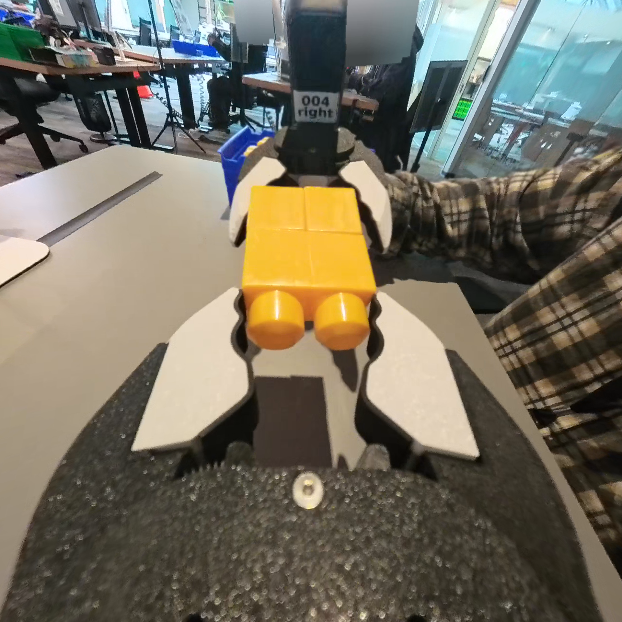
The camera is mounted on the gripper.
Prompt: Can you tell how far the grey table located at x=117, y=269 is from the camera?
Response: Maybe 0.328 m.

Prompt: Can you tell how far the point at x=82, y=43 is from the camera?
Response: Maybe 2.196 m.

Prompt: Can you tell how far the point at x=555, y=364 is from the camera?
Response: Maybe 0.297 m.

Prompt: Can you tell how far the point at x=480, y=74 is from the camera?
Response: Maybe 3.621 m.

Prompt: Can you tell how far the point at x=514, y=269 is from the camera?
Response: Maybe 0.392 m.

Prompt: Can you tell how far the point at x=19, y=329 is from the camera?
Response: Maybe 0.248 m.

